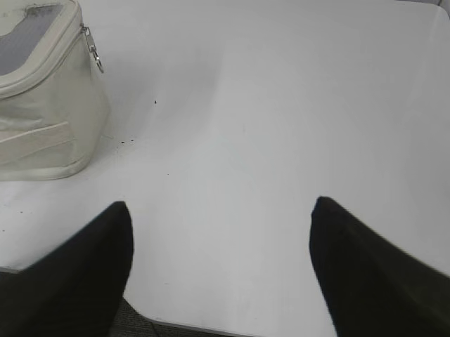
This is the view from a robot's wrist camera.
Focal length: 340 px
Give the horizontal offset in the image from the fingertips to the bag @ <41, 97>.
left by 15.2 cm
What's the distance to the bag @ <41, 97> from the camera position?
29.9 cm
